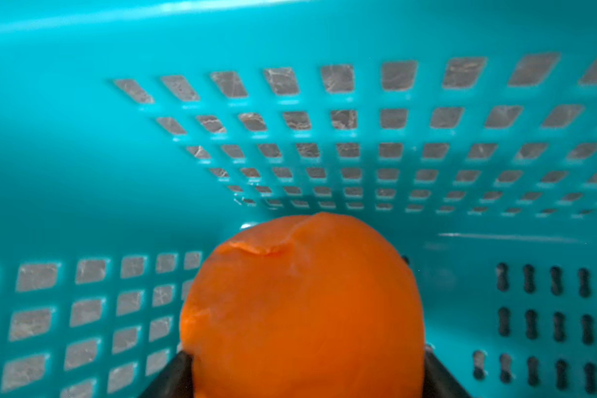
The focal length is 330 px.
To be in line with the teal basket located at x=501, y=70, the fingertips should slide 0.031 m right.
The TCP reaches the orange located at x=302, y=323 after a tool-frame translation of 0.002 m left, 0.028 m up and 0.010 m back.
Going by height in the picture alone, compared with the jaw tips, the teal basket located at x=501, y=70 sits higher.
